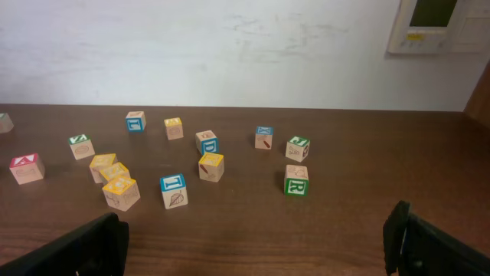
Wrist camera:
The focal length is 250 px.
do i go right to grab the cube near x=172, y=183? (yes/no) -> No.
How much further along its pointing direction must the tool tip go to reach the level of the cube near x=172, y=183 (cm)? Leave out the unit. -> 19.7
